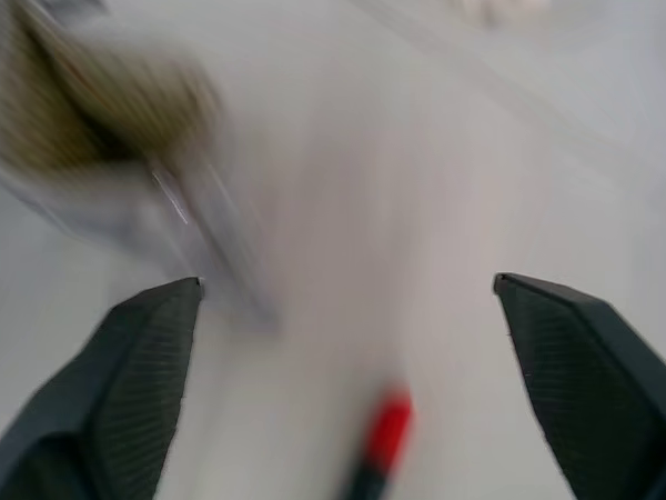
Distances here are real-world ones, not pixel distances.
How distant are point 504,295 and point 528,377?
0.063 feet

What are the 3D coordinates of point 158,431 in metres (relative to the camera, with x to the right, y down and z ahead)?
(-0.030, 0.032, 0.075)

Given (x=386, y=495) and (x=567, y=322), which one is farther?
(x=386, y=495)

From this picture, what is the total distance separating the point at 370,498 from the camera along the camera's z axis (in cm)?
17.6

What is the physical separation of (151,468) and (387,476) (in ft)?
0.445

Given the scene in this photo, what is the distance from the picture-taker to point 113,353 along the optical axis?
0.065m

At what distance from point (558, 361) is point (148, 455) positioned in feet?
0.235

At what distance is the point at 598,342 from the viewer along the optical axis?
6.7 centimetres

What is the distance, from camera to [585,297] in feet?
0.254

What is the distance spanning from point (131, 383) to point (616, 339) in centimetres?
7.4

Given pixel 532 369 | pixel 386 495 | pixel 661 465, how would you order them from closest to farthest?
1. pixel 661 465
2. pixel 532 369
3. pixel 386 495

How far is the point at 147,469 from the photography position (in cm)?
7.0

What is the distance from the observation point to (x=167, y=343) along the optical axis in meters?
0.081

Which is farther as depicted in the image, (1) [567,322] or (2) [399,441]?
(2) [399,441]

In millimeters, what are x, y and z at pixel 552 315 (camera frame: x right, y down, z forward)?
(40, 12, 79)

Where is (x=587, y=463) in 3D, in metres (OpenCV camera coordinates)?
(0.041, 0.034, 0.069)

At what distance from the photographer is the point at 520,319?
9.2 cm

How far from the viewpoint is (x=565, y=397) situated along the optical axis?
7.4cm

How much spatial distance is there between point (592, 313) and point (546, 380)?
17 millimetres

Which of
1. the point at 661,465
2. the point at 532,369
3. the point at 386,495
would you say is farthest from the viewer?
the point at 386,495

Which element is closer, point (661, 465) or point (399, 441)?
point (661, 465)

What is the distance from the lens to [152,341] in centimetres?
7.4
